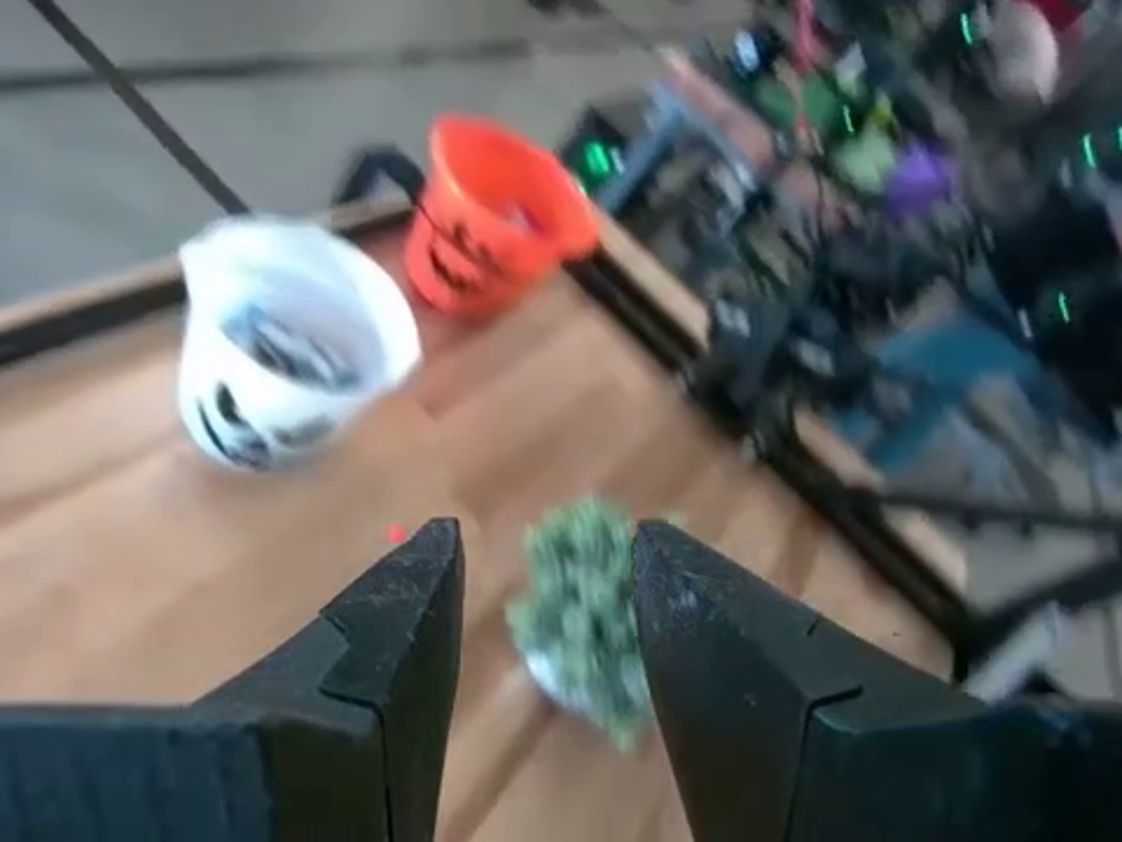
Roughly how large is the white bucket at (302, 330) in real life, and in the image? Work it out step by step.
Real size ~ 16.3 cm
Opposite edges: (299, 223), (299, 461)
Size in pixels = 461 - 223 = 238 px
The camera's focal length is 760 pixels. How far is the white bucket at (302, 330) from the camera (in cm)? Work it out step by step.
Distance from the camera = focal length * real size / size in pixels = 760 * 16.3 / 238 = 52.1 cm
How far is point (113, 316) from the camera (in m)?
0.534
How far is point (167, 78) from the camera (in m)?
2.195
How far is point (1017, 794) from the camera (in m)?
0.041
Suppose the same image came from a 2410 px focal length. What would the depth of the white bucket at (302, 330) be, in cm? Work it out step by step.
Distance from the camera = focal length * real size / size in pixels = 2410 * 16.3 / 238 = 165.1 cm
